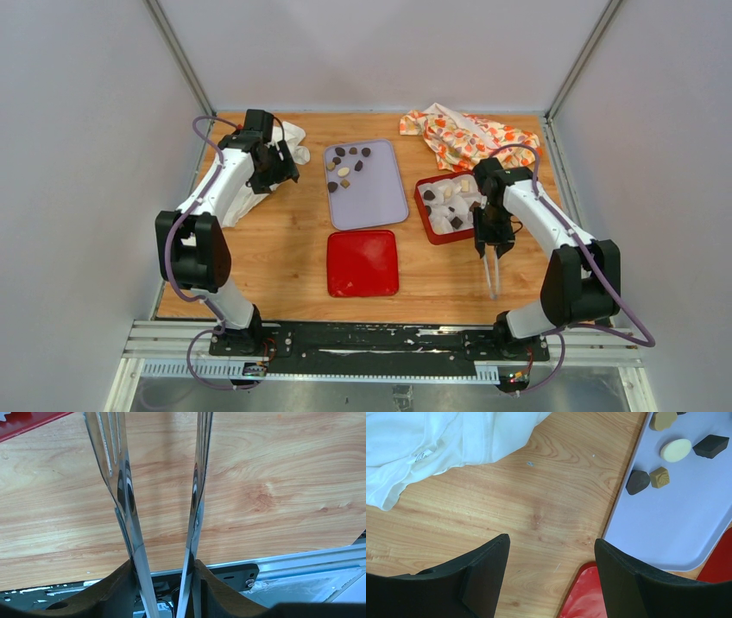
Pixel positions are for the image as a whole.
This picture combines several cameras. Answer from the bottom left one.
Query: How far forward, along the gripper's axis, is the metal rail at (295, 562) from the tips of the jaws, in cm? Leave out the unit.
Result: 10.8
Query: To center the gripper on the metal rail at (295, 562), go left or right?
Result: right
